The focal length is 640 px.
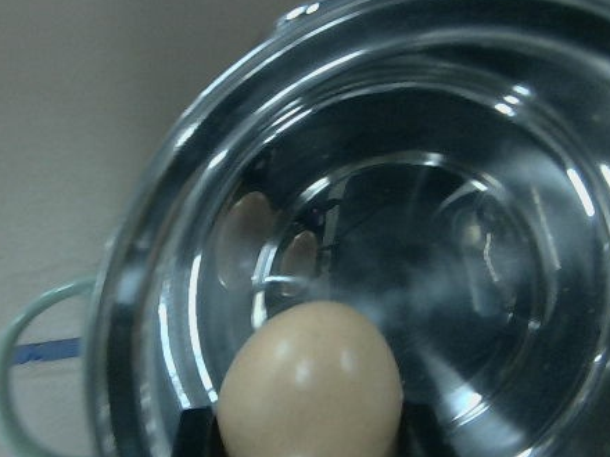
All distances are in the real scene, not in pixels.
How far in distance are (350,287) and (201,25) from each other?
150 mm

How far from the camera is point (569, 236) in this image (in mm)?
287

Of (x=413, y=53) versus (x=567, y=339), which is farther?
(x=567, y=339)

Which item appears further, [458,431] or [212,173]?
[458,431]

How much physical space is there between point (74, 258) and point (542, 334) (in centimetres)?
23.0

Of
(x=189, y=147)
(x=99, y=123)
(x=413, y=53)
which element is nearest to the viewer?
(x=189, y=147)

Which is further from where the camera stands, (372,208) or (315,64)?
(372,208)

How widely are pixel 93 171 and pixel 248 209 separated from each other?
0.102 meters

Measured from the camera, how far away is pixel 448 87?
251mm

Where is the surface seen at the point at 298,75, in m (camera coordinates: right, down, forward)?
(-0.002, -0.050, 0.208)

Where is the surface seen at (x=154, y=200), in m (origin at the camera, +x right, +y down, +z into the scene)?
(-0.047, -0.009, 0.199)

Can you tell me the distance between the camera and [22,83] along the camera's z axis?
31.4cm

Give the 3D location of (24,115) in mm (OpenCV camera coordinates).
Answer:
(-142, -57, 316)

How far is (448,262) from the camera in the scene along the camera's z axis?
0.300 meters

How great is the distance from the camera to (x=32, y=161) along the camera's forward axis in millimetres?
319

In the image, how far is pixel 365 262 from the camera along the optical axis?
29.7cm

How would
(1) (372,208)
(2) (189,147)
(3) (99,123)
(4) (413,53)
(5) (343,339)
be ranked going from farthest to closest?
(3) (99,123) → (1) (372,208) → (4) (413,53) → (2) (189,147) → (5) (343,339)

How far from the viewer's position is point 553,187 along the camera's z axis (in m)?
0.279

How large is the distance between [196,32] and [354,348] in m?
0.218

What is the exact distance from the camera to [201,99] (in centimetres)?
19.6

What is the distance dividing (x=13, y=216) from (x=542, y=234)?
25.6 centimetres

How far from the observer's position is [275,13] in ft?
1.057

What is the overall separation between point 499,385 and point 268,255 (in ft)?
0.405
